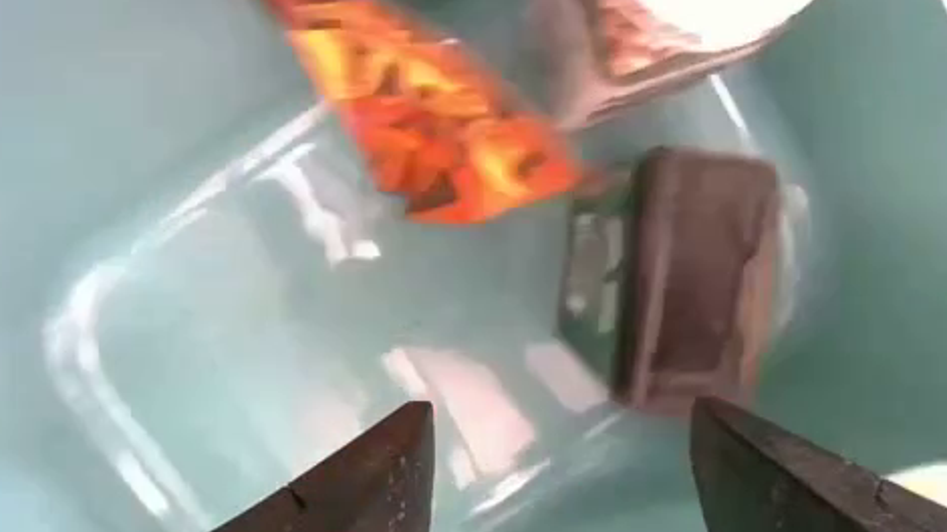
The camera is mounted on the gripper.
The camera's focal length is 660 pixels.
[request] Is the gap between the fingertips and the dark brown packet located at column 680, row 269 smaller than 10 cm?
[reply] Yep.
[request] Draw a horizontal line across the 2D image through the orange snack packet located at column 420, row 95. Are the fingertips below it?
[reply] Yep.
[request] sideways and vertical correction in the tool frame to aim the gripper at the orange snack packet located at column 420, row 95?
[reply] Left 3.0 cm, then up 5.2 cm.
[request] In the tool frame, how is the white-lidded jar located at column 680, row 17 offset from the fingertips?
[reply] Right 1.7 cm, then up 6.5 cm, then forward 2.4 cm.
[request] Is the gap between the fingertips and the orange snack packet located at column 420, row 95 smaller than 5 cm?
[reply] Nope.
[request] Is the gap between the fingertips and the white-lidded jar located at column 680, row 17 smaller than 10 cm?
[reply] Yep.
